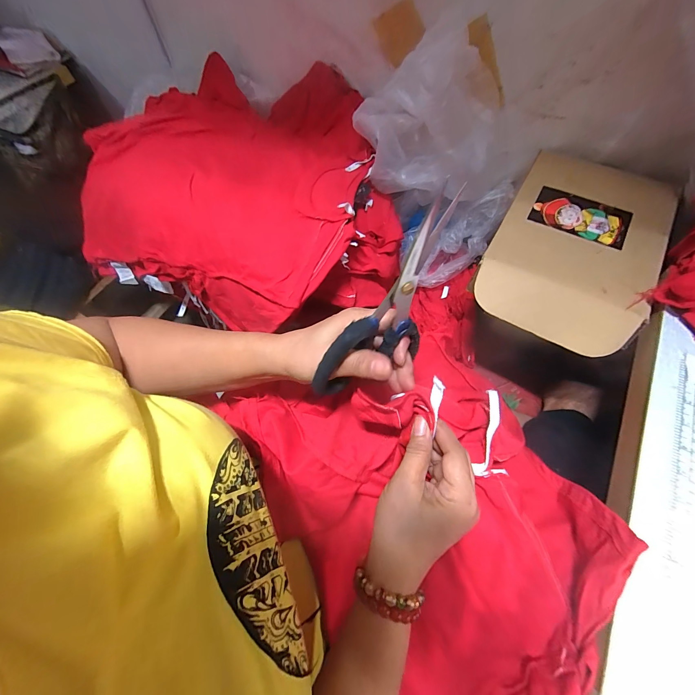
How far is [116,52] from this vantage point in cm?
83.4

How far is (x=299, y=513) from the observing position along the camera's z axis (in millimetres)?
319

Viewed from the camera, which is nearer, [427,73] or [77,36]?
[427,73]

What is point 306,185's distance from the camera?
0.492 meters

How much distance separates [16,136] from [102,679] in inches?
48.94

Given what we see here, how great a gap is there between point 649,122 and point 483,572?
23.80 inches

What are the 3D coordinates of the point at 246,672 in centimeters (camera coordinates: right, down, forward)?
(-5.5, 17.6, 16.6)

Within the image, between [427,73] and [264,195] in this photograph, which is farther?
[264,195]

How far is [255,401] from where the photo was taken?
35.4cm

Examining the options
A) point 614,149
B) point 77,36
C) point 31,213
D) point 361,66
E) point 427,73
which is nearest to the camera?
point 427,73

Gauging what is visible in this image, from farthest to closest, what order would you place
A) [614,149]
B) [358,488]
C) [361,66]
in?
[361,66] > [614,149] > [358,488]

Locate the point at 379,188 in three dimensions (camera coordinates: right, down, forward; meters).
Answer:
(0.058, -0.285, 0.550)

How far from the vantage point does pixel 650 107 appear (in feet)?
1.342

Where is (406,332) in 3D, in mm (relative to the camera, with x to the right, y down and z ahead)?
(49, -12, 255)

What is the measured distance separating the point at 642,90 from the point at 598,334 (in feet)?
1.087

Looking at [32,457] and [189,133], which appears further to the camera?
[189,133]

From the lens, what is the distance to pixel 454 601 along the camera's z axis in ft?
0.956

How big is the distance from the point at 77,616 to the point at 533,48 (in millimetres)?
741

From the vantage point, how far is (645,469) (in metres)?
0.289

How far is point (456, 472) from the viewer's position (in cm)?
23.1

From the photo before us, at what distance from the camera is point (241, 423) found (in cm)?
34.1

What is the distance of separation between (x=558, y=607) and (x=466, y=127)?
57.5cm

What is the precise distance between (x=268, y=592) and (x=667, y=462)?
1.193 ft
